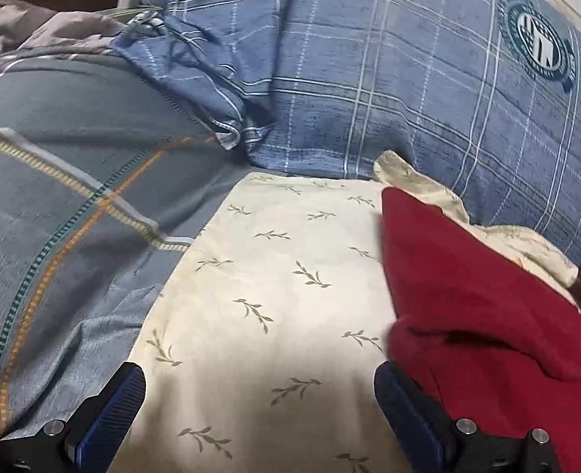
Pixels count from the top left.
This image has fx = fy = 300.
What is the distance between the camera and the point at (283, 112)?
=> around 33.9 centimetres
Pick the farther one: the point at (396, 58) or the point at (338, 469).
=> the point at (396, 58)
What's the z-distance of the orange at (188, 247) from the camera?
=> not in this picture
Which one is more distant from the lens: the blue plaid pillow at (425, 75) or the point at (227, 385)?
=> the blue plaid pillow at (425, 75)
